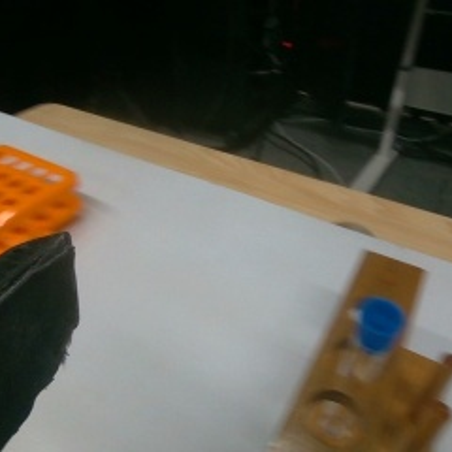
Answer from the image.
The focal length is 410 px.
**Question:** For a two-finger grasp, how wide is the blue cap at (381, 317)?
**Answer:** 1.6 cm

